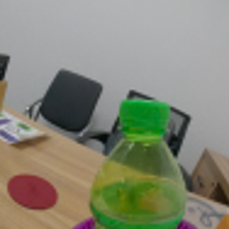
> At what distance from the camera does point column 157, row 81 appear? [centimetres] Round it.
157 centimetres.
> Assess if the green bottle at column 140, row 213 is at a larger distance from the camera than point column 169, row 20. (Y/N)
N.
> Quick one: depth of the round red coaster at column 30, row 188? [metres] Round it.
0.32 metres.
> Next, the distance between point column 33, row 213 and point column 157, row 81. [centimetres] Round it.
143 centimetres.
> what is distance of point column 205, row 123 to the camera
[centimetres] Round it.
153 centimetres.
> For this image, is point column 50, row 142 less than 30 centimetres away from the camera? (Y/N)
N.
